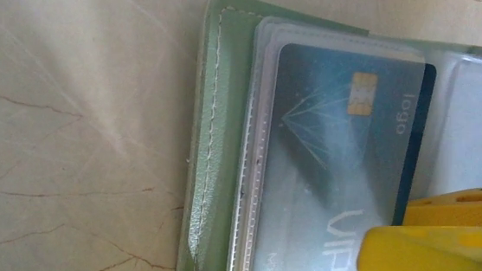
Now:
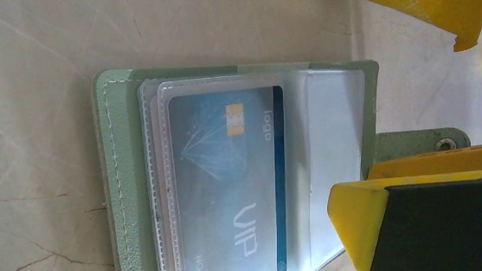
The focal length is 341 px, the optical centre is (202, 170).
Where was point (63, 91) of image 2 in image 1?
[156, 64]
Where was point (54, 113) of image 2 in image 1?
[144, 91]
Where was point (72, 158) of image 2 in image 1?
[160, 147]
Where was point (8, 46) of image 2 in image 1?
[96, 5]
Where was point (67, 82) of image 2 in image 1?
[161, 53]
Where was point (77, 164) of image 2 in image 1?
[165, 154]
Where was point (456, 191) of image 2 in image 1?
out of view
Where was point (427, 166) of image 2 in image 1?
out of view
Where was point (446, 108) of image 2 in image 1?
out of view
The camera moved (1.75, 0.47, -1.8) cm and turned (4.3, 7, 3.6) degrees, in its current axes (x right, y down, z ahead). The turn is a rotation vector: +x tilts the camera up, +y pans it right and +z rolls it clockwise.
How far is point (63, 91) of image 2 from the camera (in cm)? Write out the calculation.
Match in image 1: (156, 64)
Lens distortion: small
Without the rotation = (156, 64) rotated by (-4.3, -7, -3.6) degrees = (108, 94)
Disparity in x = 108 - 63 = 45 px
Pixels from centre = 108 - 202 = -94 px
Depth = (focal length * move right - pixels from centre * move ahead) / disparity = (341 * 1.75 - (-94) * (-1.8)) / 45 = (596.75 - 169.2) / 45 = 427.55 / 45 = 9.5 cm
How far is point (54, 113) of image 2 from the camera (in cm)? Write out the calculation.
Match in image 1: (144, 91)
Lens distortion: small
Without the rotation = (144, 91) rotated by (-4.3, -7, -3.6) degrees = (97, 121)
Disparity in x = 97 - 54 = 43 px
Pixels from centre = 97 - 202 = -105 px
Depth = (focal length * move right - pixels from centre * move ahead) / disparity = (341 * 1.75 - (-105) * (-1.8)) / 43 = (596.75 - 189) / 43 = 407.75 / 43 = 9.5 cm
